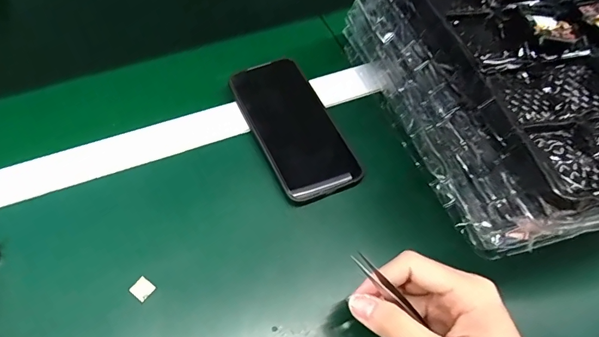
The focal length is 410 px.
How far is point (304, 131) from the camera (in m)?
0.398
